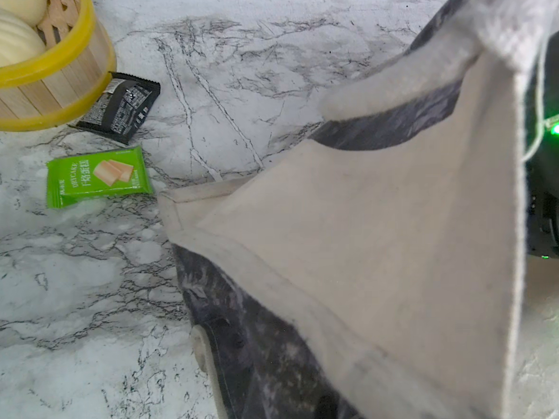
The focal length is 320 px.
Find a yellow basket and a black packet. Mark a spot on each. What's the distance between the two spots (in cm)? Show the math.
Yellow basket: pixel (31, 95), depth ~ 28.2 cm
Black packet: pixel (117, 114), depth ~ 31.1 cm
Gap across the image ~ 5.8 cm
Depth gap = 31.1 - 28.2 = 2.9 cm
Distance = sqrt(gap across the image**2 + depth gap**2) = sqrt(5.8**2 + 2.9**2) = 6.5 cm
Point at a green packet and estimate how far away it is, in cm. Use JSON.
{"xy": [101, 174], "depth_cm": 29.6}
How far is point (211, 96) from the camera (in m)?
0.37
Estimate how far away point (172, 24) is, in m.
0.39
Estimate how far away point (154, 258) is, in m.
0.30
